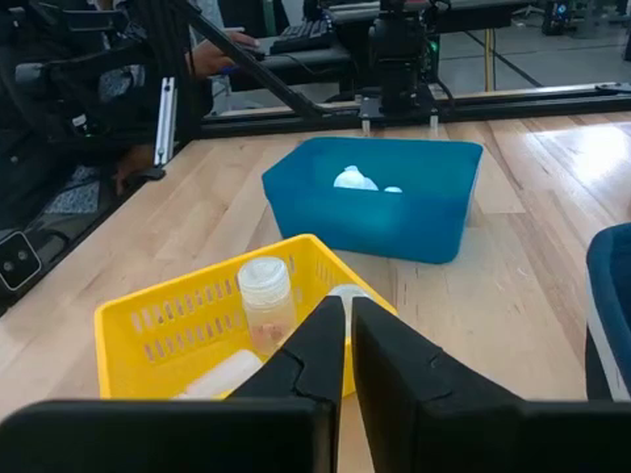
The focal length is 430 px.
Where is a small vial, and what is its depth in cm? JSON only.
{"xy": [264, 273], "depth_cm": 26.8}
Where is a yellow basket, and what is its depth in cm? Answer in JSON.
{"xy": [171, 329], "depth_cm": 28.9}
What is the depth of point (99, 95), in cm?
78.1
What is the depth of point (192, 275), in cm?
28.5
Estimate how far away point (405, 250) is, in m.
0.36
